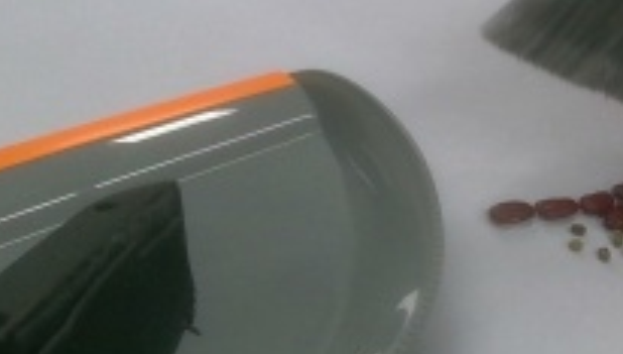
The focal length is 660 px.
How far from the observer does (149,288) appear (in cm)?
8.1

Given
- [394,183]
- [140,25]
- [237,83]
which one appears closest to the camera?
[394,183]

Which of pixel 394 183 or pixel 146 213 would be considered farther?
pixel 394 183

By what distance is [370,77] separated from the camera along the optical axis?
0.900 feet

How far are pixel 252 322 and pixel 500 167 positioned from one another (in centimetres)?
10.9

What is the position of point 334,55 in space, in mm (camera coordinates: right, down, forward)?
(11, -52, 285)

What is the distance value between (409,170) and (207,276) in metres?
0.07

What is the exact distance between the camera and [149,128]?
9.39 inches

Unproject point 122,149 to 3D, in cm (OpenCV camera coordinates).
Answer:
(-6.1, -0.9, 23.0)

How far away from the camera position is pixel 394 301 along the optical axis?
0.19 m

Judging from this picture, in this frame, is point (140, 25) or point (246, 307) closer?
point (246, 307)

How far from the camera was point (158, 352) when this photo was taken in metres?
0.08

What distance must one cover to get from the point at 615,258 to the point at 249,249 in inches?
4.71

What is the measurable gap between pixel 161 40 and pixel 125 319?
22.6 centimetres

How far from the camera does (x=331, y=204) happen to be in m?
0.22

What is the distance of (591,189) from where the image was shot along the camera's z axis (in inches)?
9.09

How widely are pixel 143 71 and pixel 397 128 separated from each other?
114mm

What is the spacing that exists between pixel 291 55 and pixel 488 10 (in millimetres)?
108

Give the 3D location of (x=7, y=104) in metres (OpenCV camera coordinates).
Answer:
(-0.106, -0.026, 0.252)

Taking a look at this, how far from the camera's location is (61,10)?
11.77 inches

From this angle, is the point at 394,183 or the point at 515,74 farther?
the point at 515,74

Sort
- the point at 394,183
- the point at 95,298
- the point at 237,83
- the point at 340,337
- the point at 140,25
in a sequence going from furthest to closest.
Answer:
the point at 140,25 → the point at 237,83 → the point at 394,183 → the point at 340,337 → the point at 95,298

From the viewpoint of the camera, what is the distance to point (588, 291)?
0.647 ft
